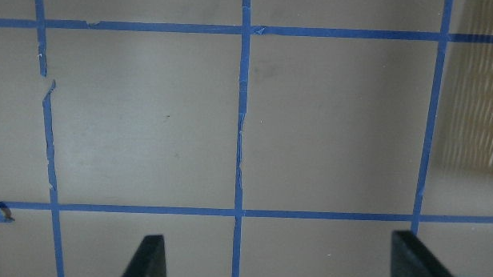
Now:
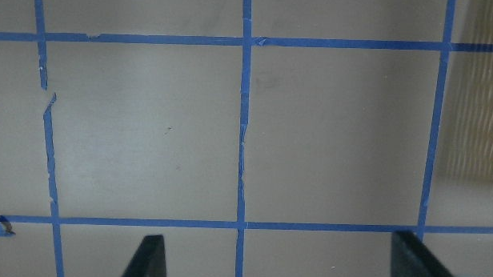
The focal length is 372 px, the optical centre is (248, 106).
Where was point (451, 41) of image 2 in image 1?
[449, 31]
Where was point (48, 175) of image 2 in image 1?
[47, 162]
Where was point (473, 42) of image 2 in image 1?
[471, 32]
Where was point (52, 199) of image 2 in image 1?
[51, 186]
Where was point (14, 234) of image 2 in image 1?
[13, 220]
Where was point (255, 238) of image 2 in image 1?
[252, 226]
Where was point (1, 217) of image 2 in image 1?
[0, 203]
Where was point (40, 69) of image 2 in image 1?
[39, 56]
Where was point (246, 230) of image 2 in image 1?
[243, 217]
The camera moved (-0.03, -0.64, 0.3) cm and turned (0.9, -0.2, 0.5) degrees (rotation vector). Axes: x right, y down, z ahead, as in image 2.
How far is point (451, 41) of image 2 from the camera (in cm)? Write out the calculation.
Match in image 1: (449, 31)
Lens distortion: small
Corrected for the turn = (449, 31) rotated by (-0.9, 0.2, -0.5) degrees = (449, 35)
Shift in y = 35 - 41 = -6 px, too small to triangulate
Depth by eye ≈ 44.2 cm
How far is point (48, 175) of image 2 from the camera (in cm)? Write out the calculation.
Match in image 1: (47, 162)
Lens distortion: small
Corrected for the turn = (47, 162) rotated by (-0.9, 0.2, -0.5) degrees = (49, 170)
Shift in y = 170 - 175 = -5 px, too small to triangulate
Depth by eye ≈ 47.7 cm
